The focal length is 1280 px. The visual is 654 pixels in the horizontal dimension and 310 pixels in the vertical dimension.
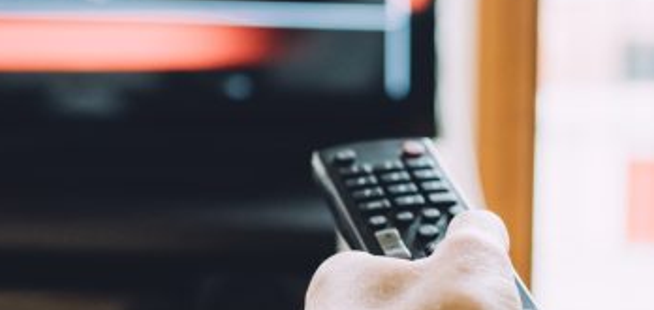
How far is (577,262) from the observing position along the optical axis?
2.86m

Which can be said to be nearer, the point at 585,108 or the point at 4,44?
the point at 4,44

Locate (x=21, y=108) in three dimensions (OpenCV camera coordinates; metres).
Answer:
(-0.36, -0.06, 1.49)

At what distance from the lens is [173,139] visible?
1.48 metres

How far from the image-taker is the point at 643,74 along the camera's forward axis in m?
2.63

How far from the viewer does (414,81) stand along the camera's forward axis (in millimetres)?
1458

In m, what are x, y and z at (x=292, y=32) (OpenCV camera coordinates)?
(-0.04, -0.14, 1.47)

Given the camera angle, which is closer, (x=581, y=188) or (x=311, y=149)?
(x=311, y=149)

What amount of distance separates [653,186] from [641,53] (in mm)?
386

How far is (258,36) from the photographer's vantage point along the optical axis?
1476mm

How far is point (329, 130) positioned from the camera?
1466mm

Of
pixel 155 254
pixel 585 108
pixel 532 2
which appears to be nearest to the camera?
pixel 155 254

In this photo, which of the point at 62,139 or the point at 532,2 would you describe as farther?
the point at 532,2

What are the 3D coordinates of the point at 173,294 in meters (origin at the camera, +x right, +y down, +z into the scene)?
(-0.16, 0.15, 1.34)

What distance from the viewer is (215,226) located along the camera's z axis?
1.30m

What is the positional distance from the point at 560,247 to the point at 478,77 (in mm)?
1068

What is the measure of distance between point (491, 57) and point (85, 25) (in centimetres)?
60

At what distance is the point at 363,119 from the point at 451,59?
38cm

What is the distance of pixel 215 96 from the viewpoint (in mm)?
1486

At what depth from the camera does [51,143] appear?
152cm

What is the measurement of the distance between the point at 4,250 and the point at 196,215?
0.21 metres

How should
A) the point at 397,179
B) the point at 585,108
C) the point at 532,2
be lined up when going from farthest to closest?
1. the point at 585,108
2. the point at 532,2
3. the point at 397,179

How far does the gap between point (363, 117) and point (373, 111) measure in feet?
0.04
